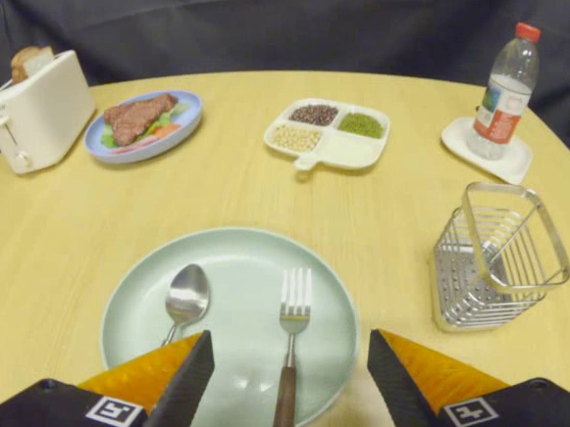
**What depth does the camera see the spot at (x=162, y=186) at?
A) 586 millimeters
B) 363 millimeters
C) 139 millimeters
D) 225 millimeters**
B) 363 millimeters

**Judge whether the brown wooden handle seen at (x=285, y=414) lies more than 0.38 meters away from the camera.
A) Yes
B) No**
B) No

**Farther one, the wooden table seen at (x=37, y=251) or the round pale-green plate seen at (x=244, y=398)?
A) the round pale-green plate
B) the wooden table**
B) the wooden table

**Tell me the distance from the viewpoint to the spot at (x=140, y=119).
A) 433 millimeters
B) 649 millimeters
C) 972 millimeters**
A) 433 millimeters

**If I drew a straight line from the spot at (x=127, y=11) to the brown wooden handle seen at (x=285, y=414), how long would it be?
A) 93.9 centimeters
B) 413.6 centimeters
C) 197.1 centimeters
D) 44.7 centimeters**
A) 93.9 centimeters

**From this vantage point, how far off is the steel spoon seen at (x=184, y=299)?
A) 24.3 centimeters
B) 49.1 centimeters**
A) 24.3 centimeters

